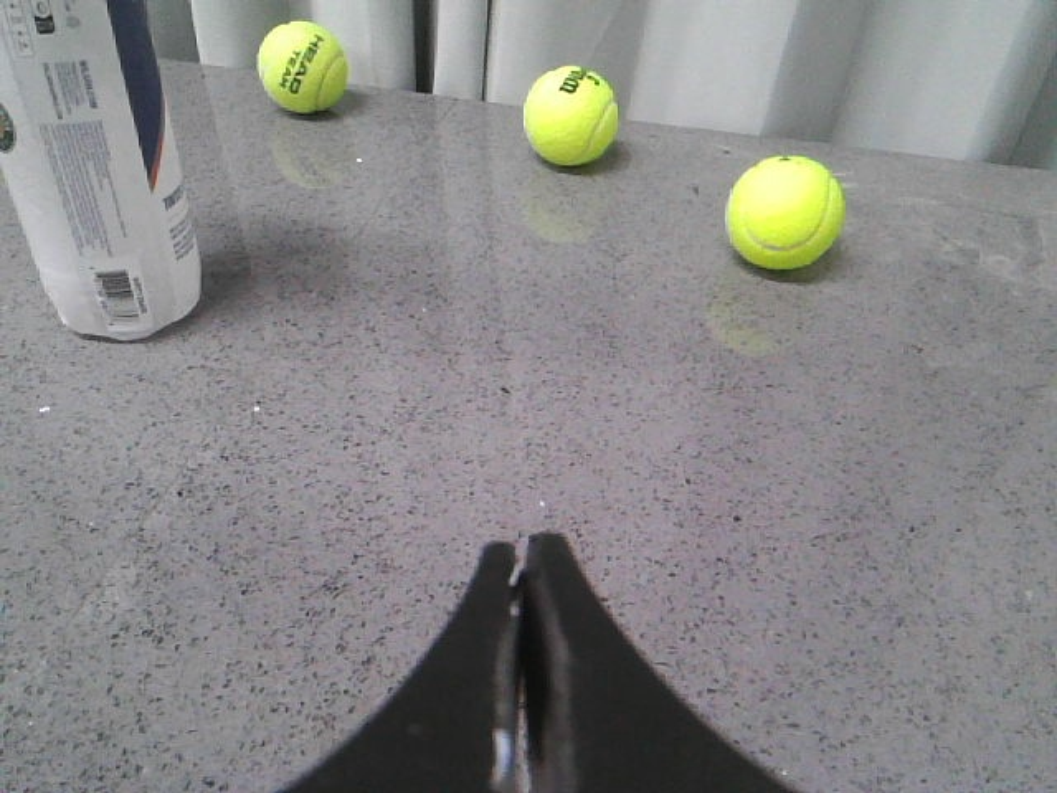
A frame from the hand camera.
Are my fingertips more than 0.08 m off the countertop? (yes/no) Yes
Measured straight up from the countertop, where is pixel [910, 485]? 0.000 m
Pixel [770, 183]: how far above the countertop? 0.054 m
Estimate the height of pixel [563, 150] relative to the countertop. 0.018 m
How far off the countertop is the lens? 0.260 m
